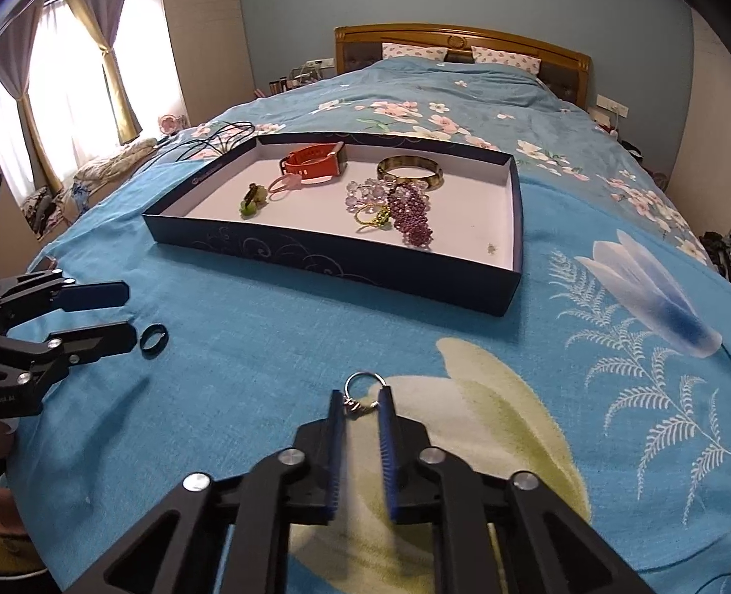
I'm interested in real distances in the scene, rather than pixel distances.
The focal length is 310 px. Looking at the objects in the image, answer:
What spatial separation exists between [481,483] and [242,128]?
1151mm

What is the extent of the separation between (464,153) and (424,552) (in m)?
0.308

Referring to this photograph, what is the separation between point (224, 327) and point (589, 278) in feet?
0.790

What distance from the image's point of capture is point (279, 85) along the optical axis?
1.959 metres

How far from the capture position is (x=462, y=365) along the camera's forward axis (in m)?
0.138

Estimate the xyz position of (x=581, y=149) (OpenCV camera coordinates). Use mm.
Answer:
(662, -471, 691)

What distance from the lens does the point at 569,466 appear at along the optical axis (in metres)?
0.096

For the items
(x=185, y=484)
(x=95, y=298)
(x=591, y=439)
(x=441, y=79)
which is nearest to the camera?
(x=185, y=484)

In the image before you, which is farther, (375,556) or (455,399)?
(455,399)

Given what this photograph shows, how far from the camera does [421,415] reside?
0.122m

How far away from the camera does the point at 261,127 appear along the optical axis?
87.1 cm

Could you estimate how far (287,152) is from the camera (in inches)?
13.08

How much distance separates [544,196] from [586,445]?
0.228m

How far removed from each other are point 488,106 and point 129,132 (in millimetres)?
2459

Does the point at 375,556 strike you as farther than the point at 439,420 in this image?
No

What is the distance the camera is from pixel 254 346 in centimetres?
15.2

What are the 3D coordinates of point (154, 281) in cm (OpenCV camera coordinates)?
(-16.4, -1.6, 19.9)

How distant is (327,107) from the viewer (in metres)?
0.777

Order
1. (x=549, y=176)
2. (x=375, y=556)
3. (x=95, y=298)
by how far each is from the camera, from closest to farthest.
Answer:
(x=375, y=556)
(x=95, y=298)
(x=549, y=176)

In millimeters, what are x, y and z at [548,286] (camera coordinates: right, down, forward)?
(117, -9, 172)

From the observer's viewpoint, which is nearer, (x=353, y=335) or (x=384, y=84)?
(x=353, y=335)

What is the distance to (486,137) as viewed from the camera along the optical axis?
653 mm

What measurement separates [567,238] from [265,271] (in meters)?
0.230
